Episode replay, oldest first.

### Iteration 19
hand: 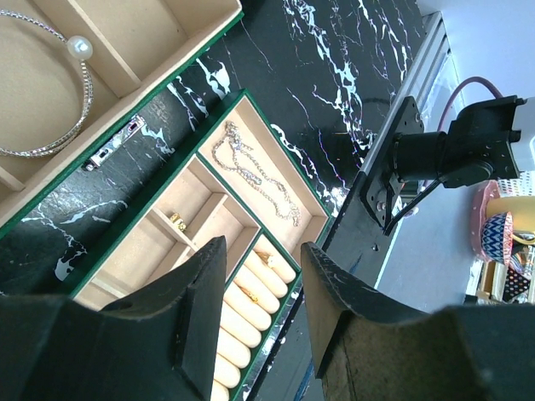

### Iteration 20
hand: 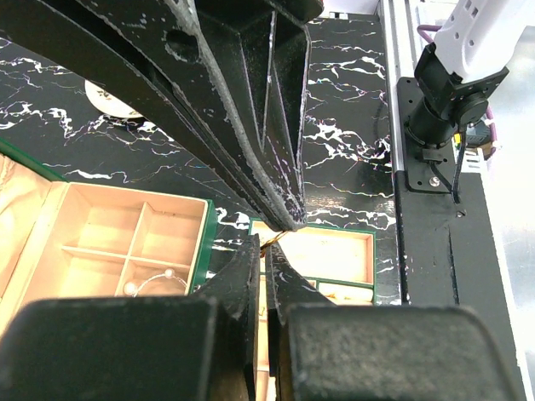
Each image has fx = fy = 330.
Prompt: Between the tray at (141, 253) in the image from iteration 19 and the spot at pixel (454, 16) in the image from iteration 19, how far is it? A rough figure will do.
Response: Somewhere around 648 millimeters.

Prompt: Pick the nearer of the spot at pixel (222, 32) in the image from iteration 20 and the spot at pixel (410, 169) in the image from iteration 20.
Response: That would be the spot at pixel (222, 32) in the image from iteration 20.

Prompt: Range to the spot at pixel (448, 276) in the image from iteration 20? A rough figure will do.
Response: Estimated at 404 millimeters.

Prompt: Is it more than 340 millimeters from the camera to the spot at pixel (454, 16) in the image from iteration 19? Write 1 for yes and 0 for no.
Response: 1

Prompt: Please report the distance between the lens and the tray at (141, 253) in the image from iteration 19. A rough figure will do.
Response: Somewhere near 218 millimeters.

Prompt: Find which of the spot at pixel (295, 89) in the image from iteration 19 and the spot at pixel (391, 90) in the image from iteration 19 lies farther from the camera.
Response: It would be the spot at pixel (391, 90) in the image from iteration 19.

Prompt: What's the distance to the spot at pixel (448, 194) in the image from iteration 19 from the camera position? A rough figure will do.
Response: Roughly 632 millimeters from the viewpoint.

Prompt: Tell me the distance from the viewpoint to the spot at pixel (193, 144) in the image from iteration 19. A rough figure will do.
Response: Estimated at 230 millimeters.

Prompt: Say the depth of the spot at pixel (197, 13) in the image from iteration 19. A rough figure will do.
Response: Estimated at 215 millimeters.

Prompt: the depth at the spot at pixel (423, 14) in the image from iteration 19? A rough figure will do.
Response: It's roughly 586 millimeters from the lens.

